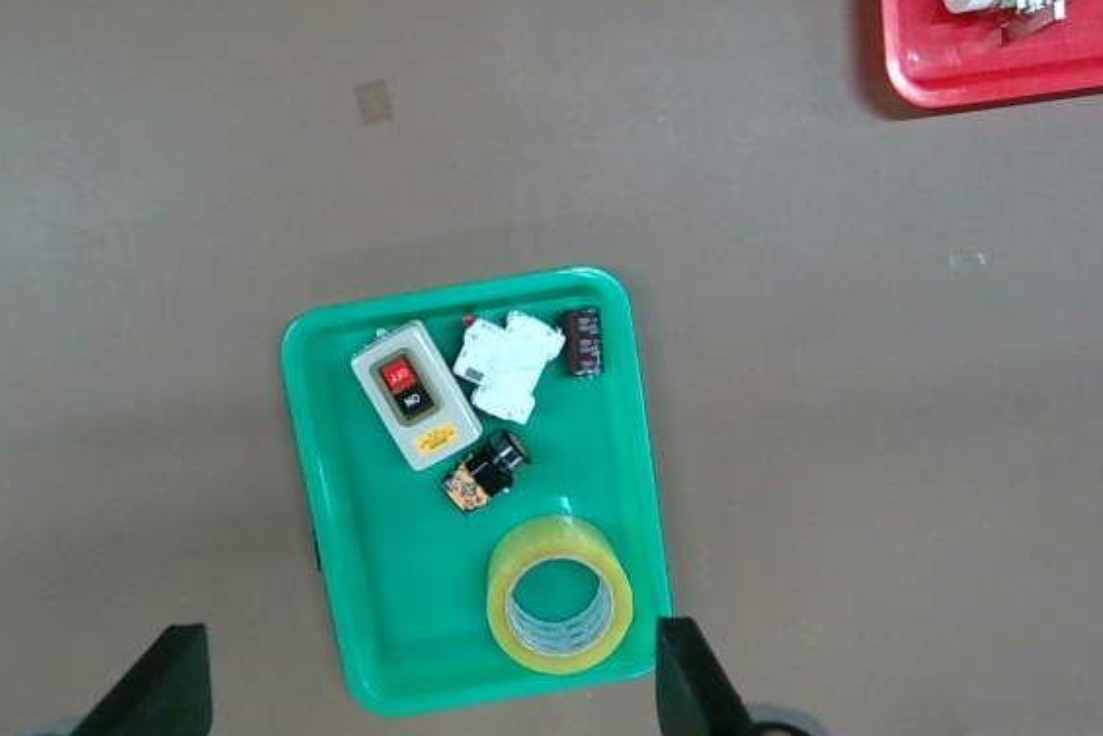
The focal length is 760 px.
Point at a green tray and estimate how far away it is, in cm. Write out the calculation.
Position in the image: (403, 555)
Edge pixels: (448, 288), (515, 696)
Size in the image = √((515 − 448)² + (696 − 288)²) = 413 px
Physical size ≈ 33.2 cm
Depth = focal length × physical size ÷ size in the image = 760 × 33.2 ÷ 413 = 61.1 cm
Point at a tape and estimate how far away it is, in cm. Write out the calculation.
Position in the image: (549, 645)
Edge pixels: (561, 516), (561, 672)
Size in the image = 672 − 516 = 156 px
Physical size ≈ 11.8 cm
Depth = focal length × physical size ÷ size in the image = 760 × 11.8 ÷ 156 = 57.5 cm
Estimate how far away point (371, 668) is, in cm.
61.3
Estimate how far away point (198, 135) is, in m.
0.566
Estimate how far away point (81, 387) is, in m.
0.593
